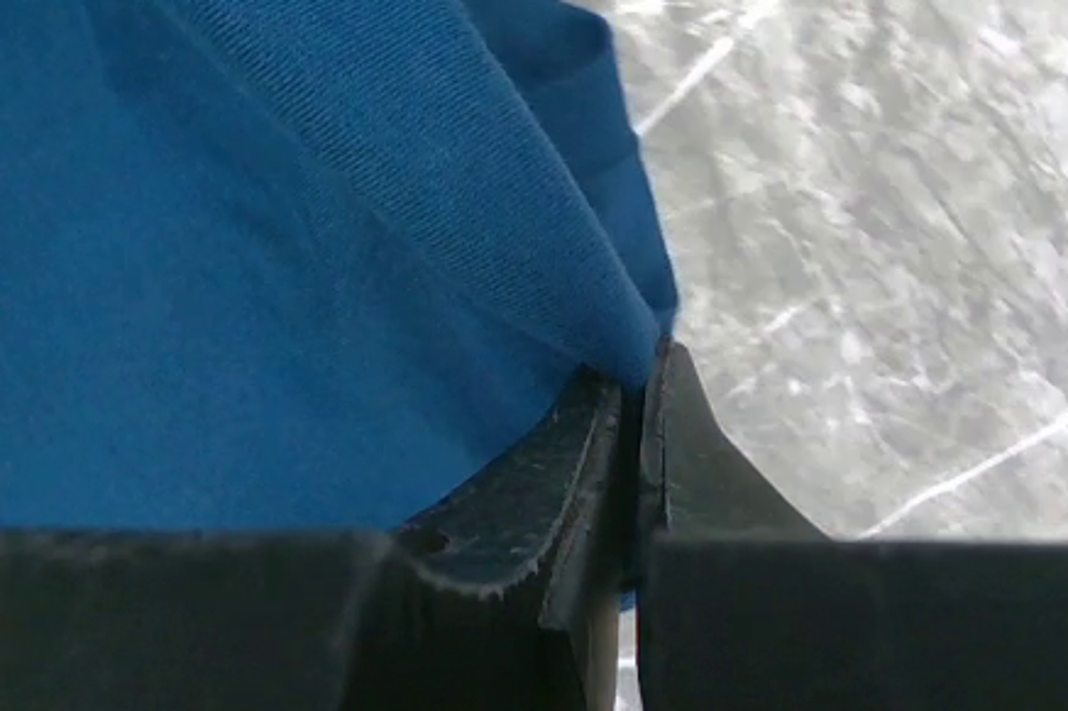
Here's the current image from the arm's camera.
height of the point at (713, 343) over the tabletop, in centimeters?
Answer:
0.0 centimeters
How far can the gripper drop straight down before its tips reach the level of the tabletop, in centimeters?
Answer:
8.4 centimeters
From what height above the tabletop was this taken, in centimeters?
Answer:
21.9 centimeters
